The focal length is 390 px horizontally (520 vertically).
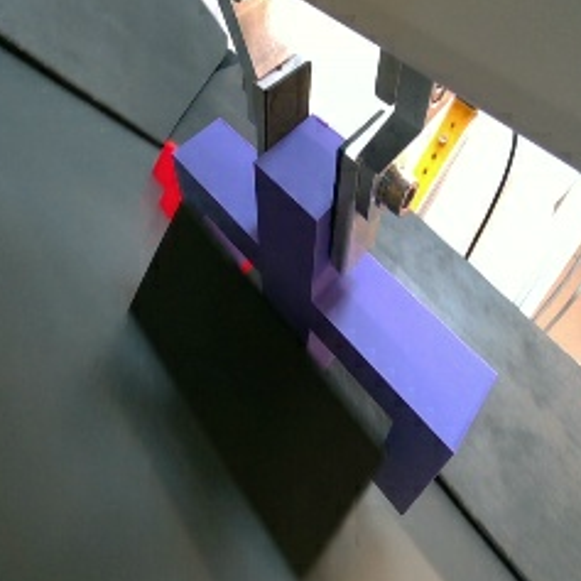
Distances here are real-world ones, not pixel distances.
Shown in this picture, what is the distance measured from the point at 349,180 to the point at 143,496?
0.095 metres

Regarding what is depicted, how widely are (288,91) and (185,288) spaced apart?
0.078 metres

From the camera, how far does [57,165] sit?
24.2 centimetres

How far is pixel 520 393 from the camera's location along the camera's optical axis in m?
0.375

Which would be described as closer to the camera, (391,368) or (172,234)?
(391,368)

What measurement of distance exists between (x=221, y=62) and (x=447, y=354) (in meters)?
0.589

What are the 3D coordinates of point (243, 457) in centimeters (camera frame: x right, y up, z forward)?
(-1.8, -4.9, 15.1)

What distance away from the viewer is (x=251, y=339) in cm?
15.4

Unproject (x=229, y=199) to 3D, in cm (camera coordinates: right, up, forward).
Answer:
(-2.8, 3.1, 17.3)

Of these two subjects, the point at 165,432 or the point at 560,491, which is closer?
the point at 165,432

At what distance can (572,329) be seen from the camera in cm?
262.7

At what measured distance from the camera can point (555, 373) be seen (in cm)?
39.0

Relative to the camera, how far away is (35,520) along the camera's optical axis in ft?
0.295

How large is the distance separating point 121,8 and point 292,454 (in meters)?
0.451

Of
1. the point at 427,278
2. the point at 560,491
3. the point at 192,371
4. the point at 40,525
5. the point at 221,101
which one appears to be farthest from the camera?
the point at 221,101

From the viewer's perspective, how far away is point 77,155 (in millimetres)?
276

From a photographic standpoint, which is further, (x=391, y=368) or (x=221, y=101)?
(x=221, y=101)

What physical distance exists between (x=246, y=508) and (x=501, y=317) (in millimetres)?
372

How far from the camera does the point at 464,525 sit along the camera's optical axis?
303mm

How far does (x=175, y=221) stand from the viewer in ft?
0.573

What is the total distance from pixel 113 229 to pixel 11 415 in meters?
0.145

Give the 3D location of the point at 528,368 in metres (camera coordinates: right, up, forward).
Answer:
(0.243, -0.060, 0.390)

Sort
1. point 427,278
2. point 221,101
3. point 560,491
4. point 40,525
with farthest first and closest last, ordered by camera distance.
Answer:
point 221,101 > point 427,278 > point 560,491 > point 40,525
